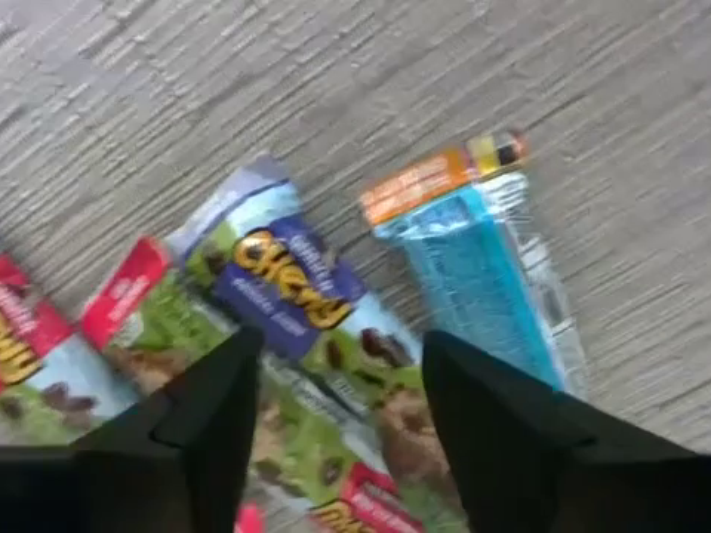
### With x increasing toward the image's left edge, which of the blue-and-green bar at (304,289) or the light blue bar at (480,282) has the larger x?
The blue-and-green bar.

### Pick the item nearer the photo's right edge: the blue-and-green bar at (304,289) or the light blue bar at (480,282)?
The light blue bar.

